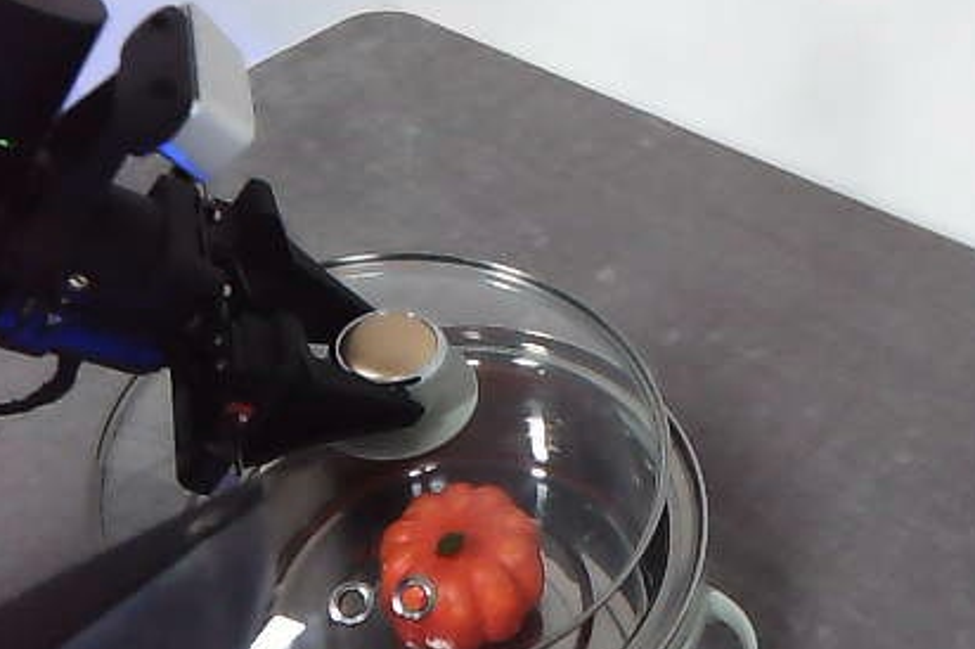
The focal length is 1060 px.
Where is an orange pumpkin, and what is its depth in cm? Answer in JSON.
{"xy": [465, 569], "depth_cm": 49.0}
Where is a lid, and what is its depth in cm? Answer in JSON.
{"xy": [538, 448], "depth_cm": 56.2}
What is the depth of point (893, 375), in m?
0.739
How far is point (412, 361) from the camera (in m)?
0.472
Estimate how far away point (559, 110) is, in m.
0.958
